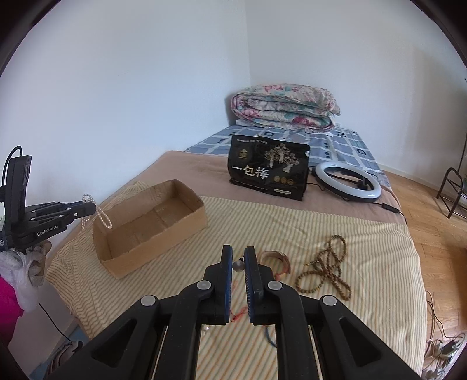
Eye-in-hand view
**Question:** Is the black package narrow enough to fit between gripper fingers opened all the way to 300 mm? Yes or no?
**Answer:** Yes.

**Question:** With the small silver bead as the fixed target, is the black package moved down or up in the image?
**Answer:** Down.

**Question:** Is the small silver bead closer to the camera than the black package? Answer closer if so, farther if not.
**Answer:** Closer.

